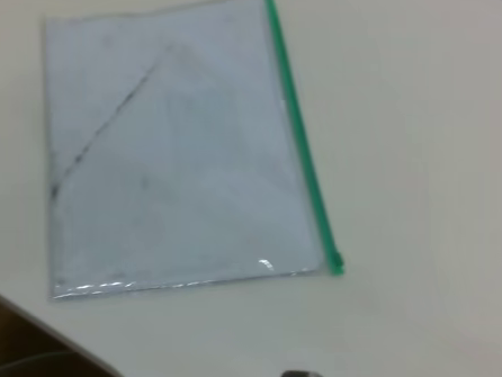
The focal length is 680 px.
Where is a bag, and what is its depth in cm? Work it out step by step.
Location: (178, 146)
Edges: (48, 153), (304, 131)
Apparent size = √((304 - 48)² + (153 - 131)²) = 257 px
Actual size ≈ 22.6 cm
Depth = focal length · actual size / apparent size = 680 · 22.6 / 257 = 59.8 cm
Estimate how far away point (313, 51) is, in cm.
66.6
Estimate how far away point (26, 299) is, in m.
0.521
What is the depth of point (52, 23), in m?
0.669
